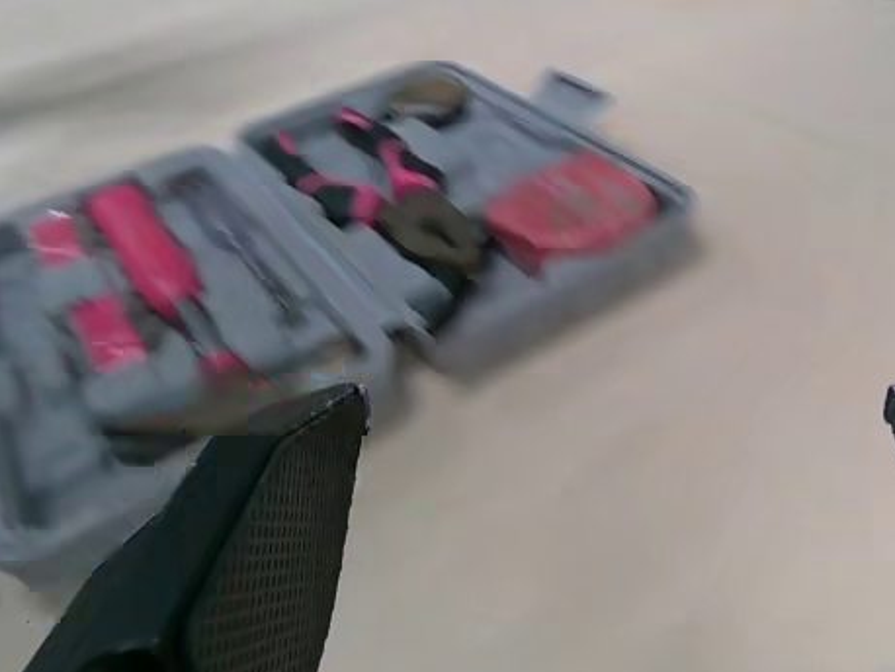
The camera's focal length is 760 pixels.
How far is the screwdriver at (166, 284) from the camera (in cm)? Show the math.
True size ≈ 2.4 cm
Edges: (144, 300), (195, 264)
Size in pixels = √((195 - 144)² + (300 - 264)²) = 62 px
Distance = focal length · true size / size in pixels = 760 · 2.4 / 62 = 29.4 cm
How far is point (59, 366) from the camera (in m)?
0.253
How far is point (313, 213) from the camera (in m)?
0.304
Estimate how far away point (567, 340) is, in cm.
24.7
